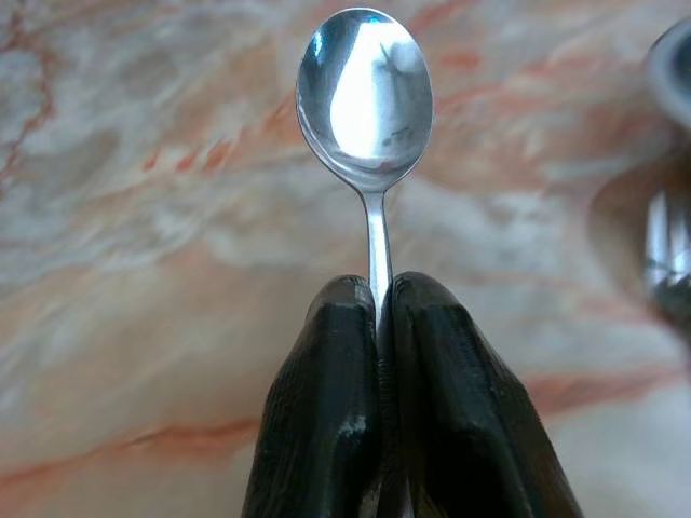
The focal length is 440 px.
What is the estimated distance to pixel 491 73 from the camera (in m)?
0.25

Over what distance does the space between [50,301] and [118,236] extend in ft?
0.14

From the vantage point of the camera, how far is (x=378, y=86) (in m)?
0.13

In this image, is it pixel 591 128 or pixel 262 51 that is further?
pixel 262 51

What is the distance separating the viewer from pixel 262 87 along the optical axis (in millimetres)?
292

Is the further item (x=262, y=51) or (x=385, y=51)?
(x=262, y=51)

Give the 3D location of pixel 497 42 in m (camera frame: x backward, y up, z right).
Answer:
(-0.276, 0.134, 0.095)

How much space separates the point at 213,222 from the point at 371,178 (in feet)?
0.36

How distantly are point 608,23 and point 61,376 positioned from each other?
34.3cm

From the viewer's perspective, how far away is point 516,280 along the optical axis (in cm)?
15.6

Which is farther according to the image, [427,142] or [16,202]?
[16,202]

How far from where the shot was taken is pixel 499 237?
0.559 feet

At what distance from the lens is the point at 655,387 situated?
0.13m

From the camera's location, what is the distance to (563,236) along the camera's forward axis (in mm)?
164

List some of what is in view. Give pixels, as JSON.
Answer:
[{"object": "mirror-bright silver spoon", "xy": [365, 97]}]

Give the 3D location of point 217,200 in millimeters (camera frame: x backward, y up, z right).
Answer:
(-222, 28, -66)

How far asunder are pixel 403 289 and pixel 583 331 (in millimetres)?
88

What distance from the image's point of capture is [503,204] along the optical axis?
7.16 inches
